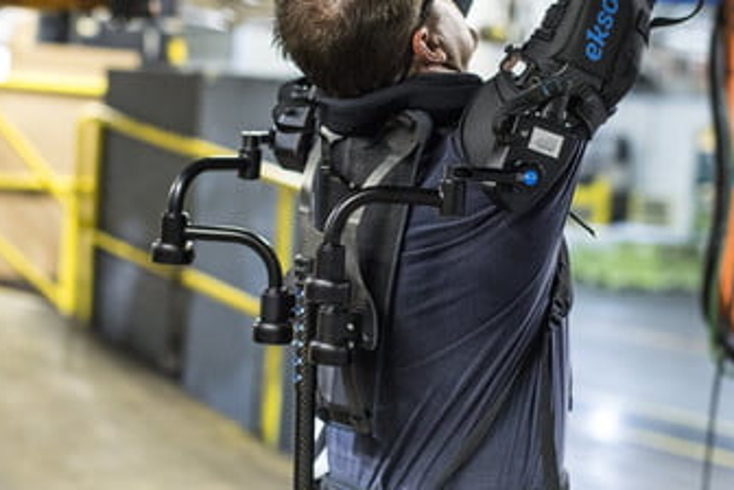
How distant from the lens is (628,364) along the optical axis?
12544mm

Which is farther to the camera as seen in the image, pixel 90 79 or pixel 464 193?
pixel 90 79

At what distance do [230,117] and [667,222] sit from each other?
688 inches

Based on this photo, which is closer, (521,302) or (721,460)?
(521,302)

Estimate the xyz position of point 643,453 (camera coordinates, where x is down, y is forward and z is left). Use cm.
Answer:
(119, 895, -158)

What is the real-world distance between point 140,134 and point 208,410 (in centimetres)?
187

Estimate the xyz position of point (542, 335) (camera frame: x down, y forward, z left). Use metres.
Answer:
(0.14, 2.39, -0.27)

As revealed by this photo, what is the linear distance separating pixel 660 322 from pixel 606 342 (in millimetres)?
1881

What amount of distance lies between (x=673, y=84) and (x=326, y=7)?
80.3ft

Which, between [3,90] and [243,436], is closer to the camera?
[243,436]

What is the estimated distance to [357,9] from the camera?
2.31m

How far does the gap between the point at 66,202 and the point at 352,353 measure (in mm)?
9077

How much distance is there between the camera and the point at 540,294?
7.82 ft

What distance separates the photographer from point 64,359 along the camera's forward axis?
29.7ft

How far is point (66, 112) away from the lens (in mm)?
11815

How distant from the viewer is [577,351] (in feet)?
43.6

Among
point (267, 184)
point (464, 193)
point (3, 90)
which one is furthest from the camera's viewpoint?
point (3, 90)

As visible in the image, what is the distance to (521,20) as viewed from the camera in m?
8.01

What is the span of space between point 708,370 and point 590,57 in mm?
10580

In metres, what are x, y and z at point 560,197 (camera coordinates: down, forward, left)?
(-0.07, 2.27, -0.28)

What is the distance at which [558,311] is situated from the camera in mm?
2416

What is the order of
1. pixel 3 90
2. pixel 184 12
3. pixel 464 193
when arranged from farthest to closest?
pixel 184 12, pixel 3 90, pixel 464 193

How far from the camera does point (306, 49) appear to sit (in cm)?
234
